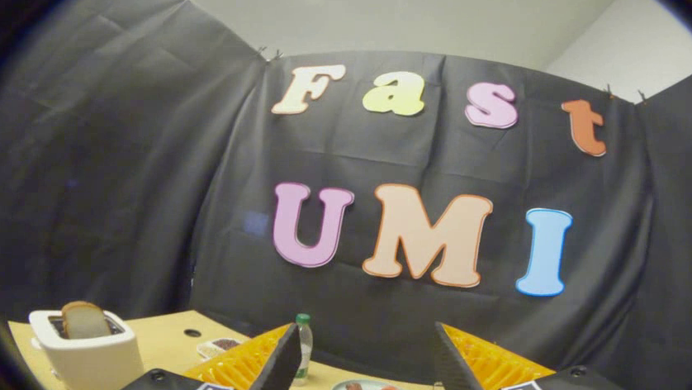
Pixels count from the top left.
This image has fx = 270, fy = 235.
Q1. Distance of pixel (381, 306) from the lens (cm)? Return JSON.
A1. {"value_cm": 73.4}

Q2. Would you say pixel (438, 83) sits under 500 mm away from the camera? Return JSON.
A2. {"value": false}

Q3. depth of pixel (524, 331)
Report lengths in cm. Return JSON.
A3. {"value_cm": 57.3}

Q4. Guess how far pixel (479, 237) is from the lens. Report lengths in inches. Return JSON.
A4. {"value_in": 28.0}

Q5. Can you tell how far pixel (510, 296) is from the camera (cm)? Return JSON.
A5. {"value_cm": 62.9}

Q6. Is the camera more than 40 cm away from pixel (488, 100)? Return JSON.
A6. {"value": true}

